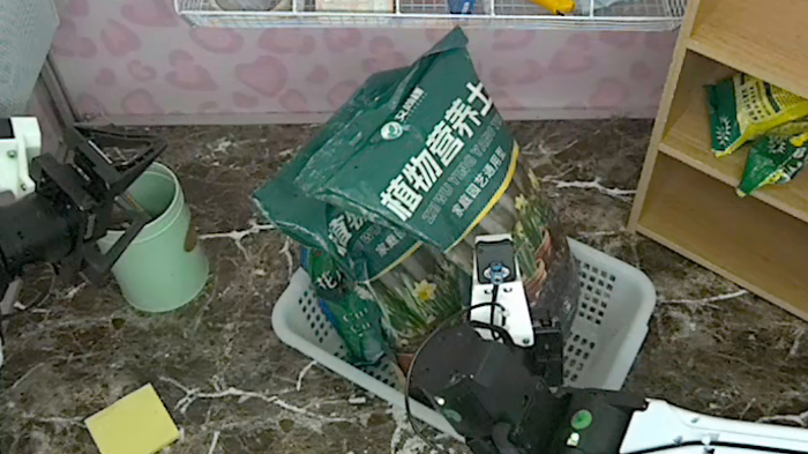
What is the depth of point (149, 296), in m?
1.04
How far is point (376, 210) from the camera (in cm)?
75.4
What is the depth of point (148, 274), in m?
1.00
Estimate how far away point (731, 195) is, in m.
0.93
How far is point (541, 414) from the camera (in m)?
0.62
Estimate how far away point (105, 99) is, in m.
1.26
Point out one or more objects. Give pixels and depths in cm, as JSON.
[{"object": "yellow sticky note pad", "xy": [126, 433], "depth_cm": 93.6}]
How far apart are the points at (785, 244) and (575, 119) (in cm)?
33.0
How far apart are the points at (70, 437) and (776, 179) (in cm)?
80.2
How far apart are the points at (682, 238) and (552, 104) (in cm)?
29.3
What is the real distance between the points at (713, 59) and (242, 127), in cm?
66.8
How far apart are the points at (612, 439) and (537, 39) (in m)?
0.71
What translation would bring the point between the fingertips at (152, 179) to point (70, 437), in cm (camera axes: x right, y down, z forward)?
-14.4, 27.7, 16.9
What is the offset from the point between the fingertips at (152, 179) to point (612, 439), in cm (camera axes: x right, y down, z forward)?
36.8, 17.5, -19.0
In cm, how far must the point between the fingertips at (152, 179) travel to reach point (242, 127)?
47.2
